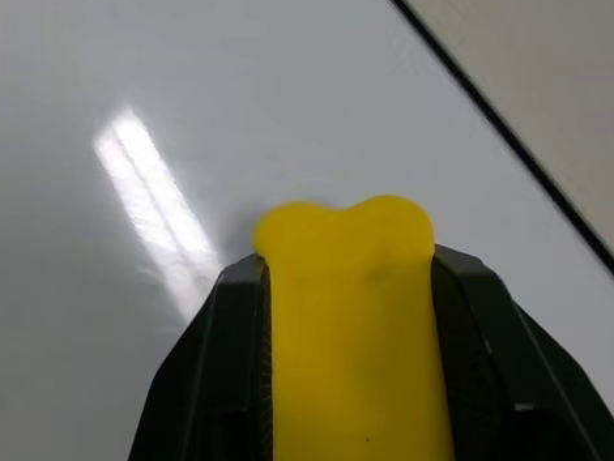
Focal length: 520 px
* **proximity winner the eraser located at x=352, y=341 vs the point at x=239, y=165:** the eraser located at x=352, y=341
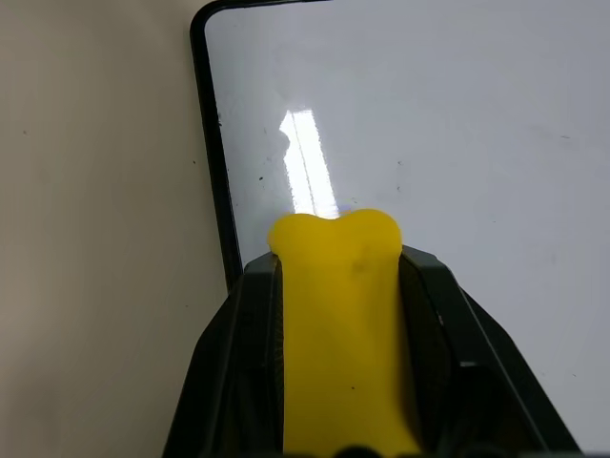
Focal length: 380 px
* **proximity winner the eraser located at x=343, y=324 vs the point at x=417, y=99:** the eraser located at x=343, y=324
